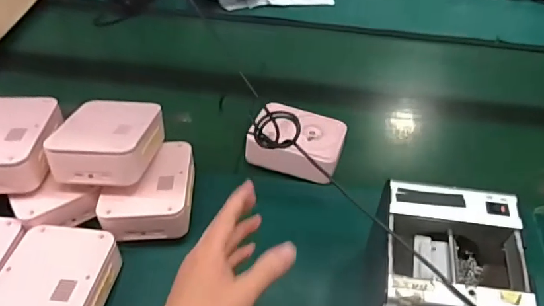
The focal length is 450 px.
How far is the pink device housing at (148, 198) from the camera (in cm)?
55.1
